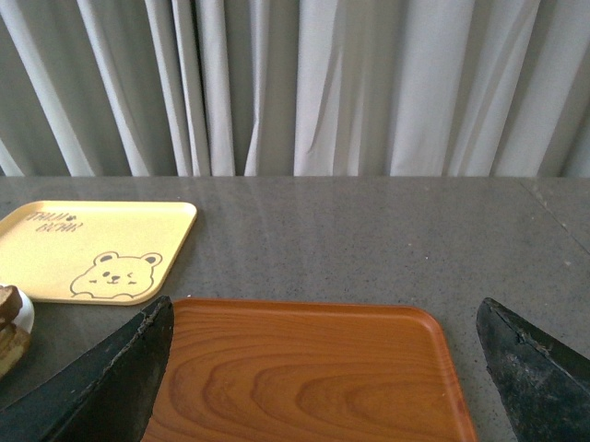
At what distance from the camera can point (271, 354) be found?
36.8cm

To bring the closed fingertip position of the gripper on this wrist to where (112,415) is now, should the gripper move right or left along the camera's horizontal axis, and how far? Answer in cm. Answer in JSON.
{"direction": "left", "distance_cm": 4.4}

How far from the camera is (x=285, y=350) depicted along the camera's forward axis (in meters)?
0.372

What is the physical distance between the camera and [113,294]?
1.457ft

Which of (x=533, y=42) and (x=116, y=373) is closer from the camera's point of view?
(x=116, y=373)

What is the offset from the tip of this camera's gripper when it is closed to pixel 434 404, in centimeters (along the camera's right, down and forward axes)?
(11.5, 13.6, 22.0)

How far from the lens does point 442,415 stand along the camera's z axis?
1.024ft

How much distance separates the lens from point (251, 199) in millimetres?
632

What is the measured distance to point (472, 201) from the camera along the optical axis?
1.996ft

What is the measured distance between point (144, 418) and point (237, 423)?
10.21 inches

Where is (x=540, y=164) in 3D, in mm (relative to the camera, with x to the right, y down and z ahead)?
(452, -112, 670)

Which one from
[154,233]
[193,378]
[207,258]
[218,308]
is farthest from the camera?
[154,233]

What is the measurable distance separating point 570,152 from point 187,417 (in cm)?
75.9

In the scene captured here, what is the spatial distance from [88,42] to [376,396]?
2.247ft

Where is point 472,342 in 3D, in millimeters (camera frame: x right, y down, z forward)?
(183, 121, 377)

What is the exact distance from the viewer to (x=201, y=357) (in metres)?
0.365

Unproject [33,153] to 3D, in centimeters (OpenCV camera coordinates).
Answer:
(-52.9, -14.6, 73.5)

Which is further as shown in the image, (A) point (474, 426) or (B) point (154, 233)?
(B) point (154, 233)

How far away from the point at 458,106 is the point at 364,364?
1.509 feet

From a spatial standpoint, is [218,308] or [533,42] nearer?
[218,308]

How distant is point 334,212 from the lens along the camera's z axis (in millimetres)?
592

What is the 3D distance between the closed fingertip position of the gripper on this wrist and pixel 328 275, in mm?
370

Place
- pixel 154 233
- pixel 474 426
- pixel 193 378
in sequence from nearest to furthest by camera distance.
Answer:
pixel 474 426 < pixel 193 378 < pixel 154 233

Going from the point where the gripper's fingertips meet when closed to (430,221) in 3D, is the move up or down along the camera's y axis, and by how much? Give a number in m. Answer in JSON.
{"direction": "up", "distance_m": 0.028}

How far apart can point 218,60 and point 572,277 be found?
0.589 meters

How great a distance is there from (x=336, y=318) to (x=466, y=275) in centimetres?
18.4

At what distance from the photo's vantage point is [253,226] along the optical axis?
562mm
